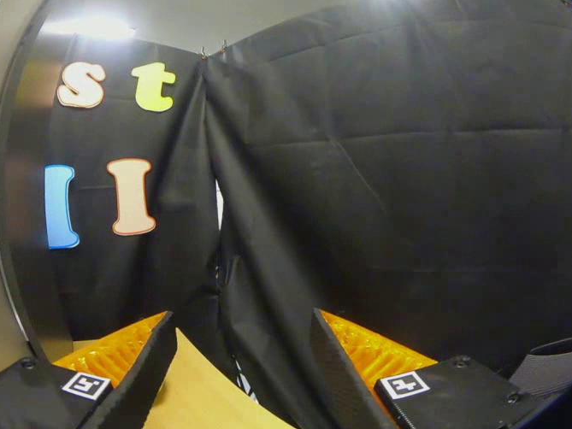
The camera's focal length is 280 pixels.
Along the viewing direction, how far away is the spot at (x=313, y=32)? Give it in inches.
It's about 27.9 inches away.

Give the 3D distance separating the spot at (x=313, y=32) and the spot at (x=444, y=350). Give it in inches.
Somewhere around 43.9 inches.

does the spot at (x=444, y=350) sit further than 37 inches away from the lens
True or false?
false

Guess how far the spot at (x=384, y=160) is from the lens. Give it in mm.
Around 597 millimetres.

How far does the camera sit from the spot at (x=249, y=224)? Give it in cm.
Somewhere near 83.0 centimetres.

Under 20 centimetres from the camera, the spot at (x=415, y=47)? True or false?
false

